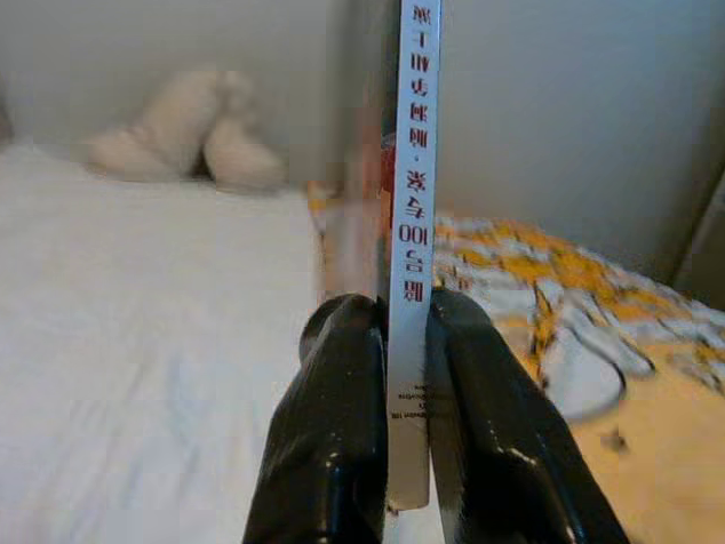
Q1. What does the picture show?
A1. A black gripper holds a thin white item with Chinese text on its edge above a bed-like surface with white and orange patterned fabric.

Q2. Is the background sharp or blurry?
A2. Blurry

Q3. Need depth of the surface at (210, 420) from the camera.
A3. roughly 14.6 inches

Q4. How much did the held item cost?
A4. I can't tell its price from the photo.

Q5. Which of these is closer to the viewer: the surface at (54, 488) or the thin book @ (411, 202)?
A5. the thin book @ (411, 202)

